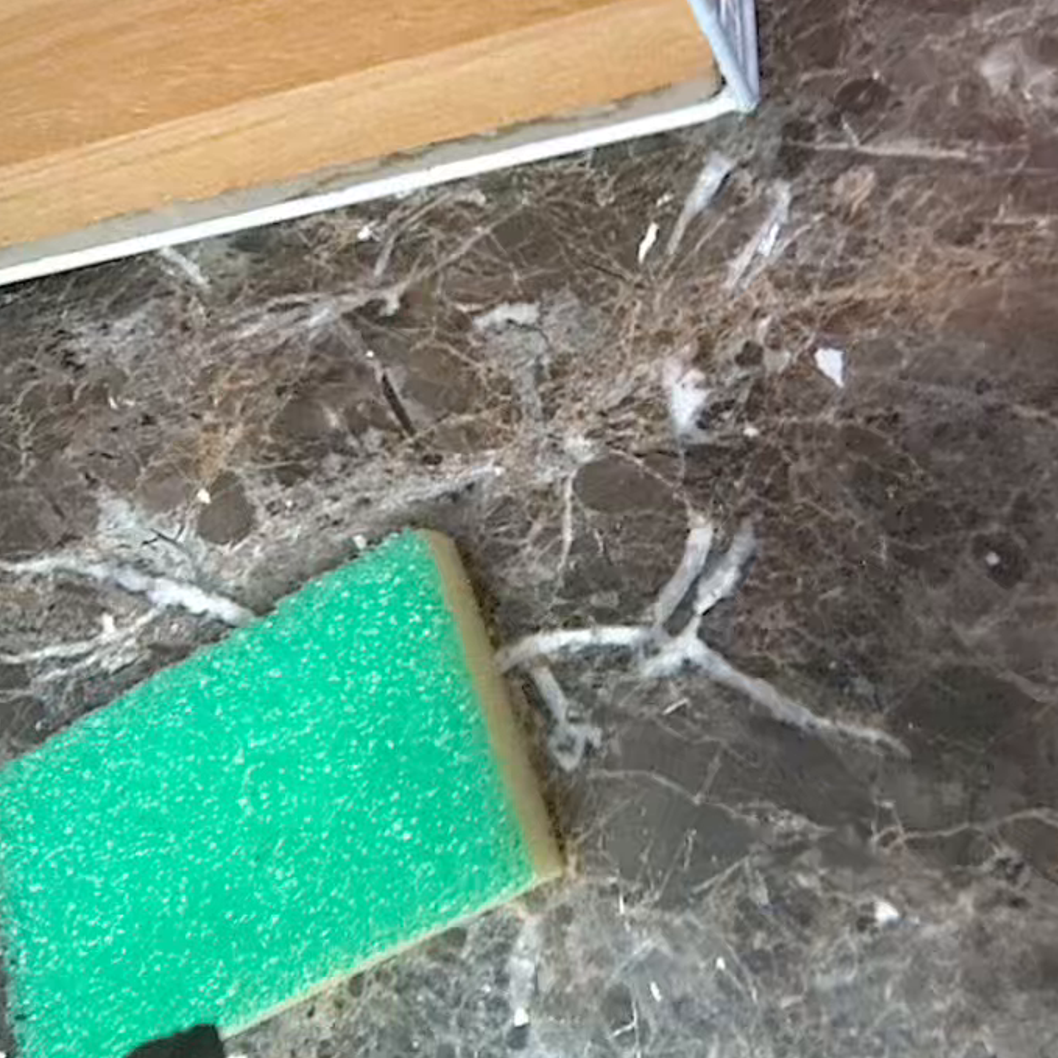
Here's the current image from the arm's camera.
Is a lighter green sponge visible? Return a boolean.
True

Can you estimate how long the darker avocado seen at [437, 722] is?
I can't find the darker avocado in this picture.

